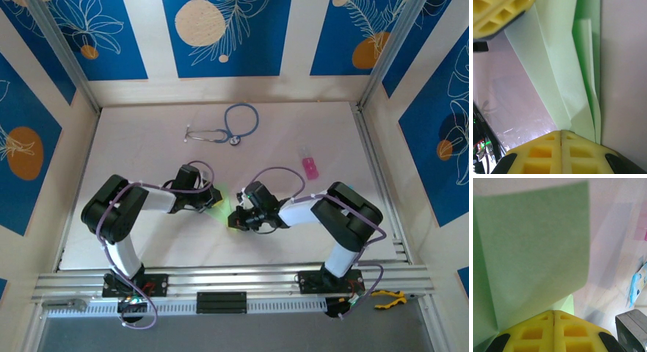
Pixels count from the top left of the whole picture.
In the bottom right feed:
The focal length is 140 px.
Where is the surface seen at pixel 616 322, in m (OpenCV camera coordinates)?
(0.054, 0.055, 0.139)

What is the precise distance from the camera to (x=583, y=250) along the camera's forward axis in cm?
10.7

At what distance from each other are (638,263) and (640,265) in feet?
0.177

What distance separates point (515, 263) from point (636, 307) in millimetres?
721

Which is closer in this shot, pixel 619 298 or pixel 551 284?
pixel 551 284

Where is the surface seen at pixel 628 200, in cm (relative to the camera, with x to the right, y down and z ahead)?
(7.7, -7.3, 16.4)

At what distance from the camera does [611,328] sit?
299mm

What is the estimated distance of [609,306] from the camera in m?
0.233

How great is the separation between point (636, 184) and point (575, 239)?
138mm

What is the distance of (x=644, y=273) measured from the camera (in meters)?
0.398

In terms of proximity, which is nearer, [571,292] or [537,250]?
[537,250]

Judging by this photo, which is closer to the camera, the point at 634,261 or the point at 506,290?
the point at 506,290

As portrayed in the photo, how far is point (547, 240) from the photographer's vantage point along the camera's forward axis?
72 millimetres

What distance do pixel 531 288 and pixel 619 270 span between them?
17.5 centimetres

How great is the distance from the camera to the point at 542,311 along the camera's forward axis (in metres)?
0.086

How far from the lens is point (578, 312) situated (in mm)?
133

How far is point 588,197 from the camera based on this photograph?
94mm
